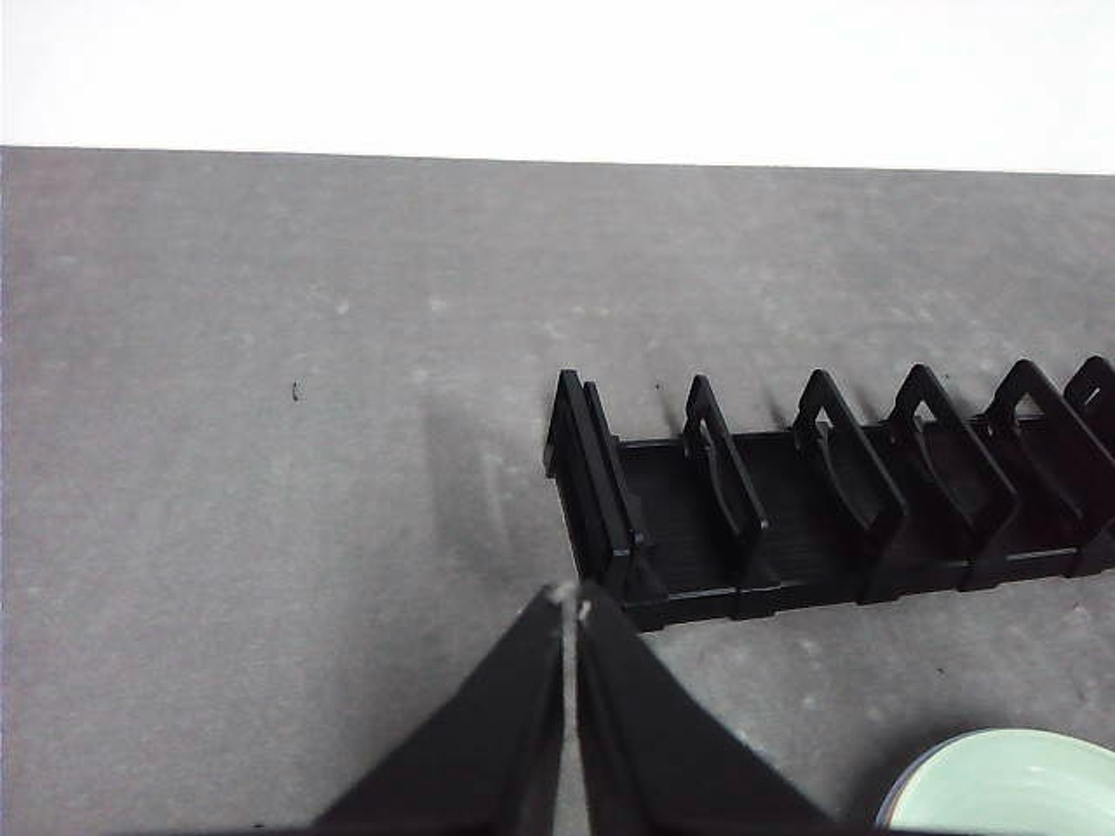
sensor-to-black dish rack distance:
46 cm
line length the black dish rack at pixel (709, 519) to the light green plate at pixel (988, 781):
18 cm
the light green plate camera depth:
37 cm
